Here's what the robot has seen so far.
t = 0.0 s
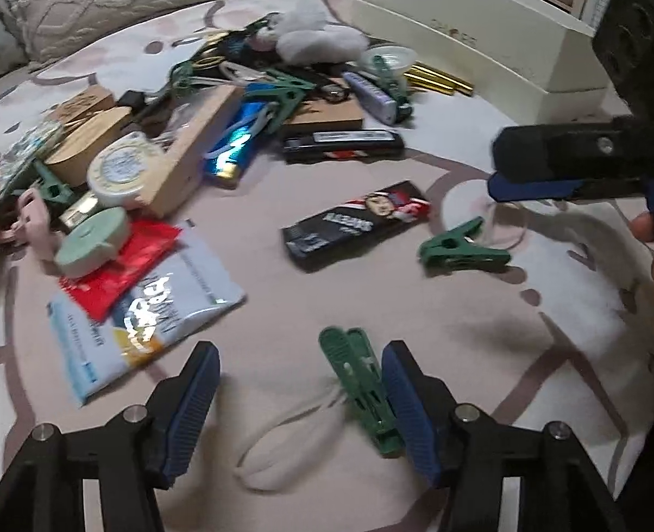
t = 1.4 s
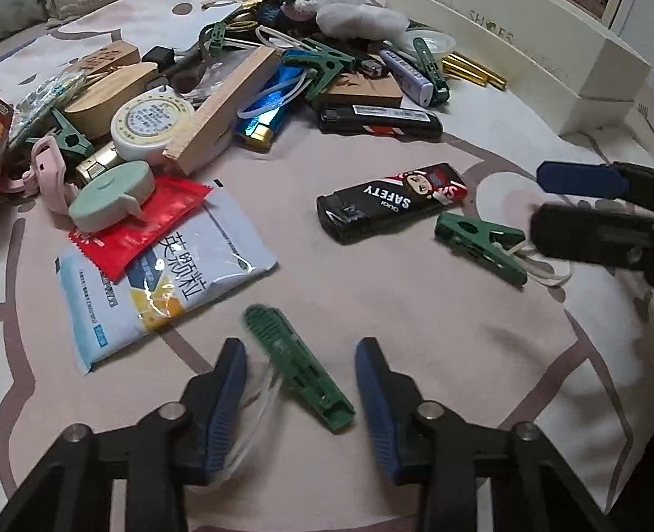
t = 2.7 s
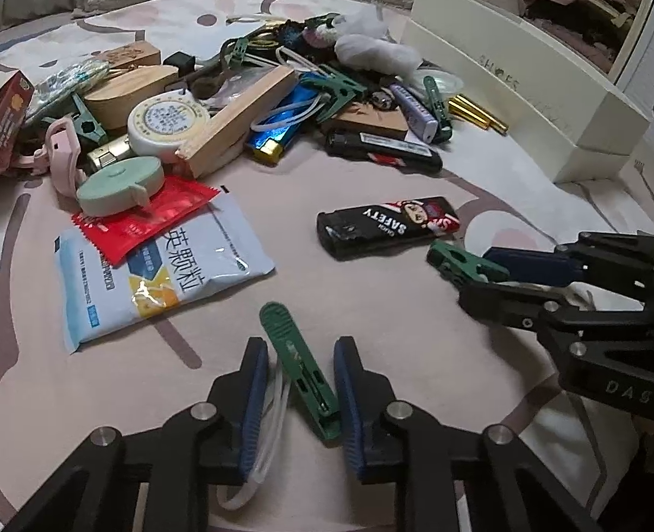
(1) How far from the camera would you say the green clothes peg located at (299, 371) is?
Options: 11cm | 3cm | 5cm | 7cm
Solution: 11cm
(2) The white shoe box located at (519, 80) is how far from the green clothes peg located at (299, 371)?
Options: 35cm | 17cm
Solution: 35cm
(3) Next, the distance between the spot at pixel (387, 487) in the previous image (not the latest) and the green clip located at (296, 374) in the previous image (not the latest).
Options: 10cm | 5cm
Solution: 5cm
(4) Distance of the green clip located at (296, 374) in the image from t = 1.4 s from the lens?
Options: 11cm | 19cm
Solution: 11cm
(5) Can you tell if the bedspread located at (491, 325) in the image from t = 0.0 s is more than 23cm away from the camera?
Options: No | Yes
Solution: No
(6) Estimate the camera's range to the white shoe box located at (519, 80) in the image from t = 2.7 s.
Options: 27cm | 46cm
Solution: 27cm
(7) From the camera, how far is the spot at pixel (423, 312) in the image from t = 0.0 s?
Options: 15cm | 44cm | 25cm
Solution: 15cm
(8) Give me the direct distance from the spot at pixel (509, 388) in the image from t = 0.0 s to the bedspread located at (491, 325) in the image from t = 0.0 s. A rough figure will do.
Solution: 3cm.
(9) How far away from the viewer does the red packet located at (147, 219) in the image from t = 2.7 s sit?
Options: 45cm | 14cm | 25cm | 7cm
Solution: 14cm
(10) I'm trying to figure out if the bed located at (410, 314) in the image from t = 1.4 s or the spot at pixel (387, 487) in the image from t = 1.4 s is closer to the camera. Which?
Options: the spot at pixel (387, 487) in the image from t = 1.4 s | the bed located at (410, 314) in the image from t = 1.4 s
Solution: the spot at pixel (387, 487) in the image from t = 1.4 s
